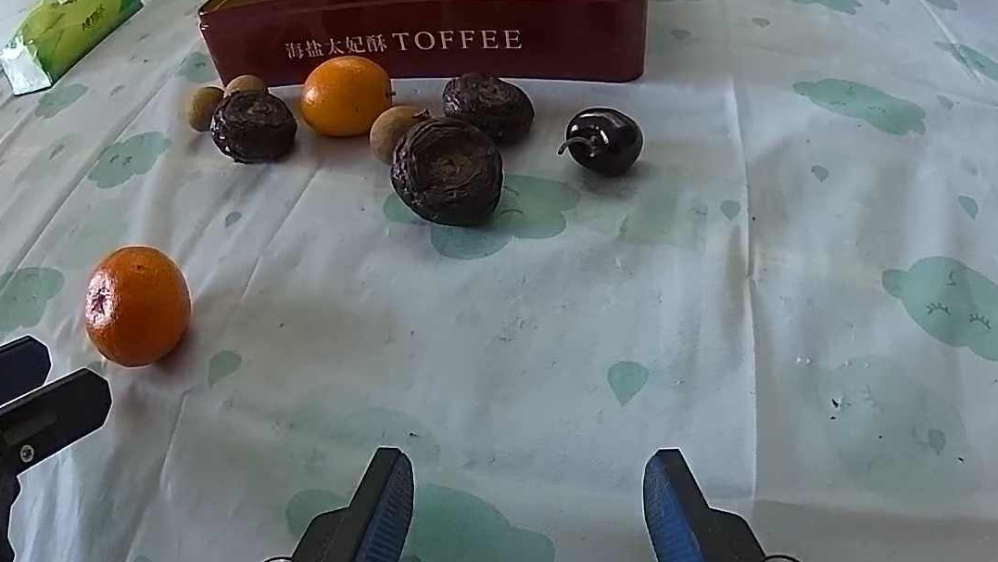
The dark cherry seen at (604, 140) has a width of 3 centimetres.
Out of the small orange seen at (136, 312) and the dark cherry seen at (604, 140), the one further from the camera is the dark cherry.
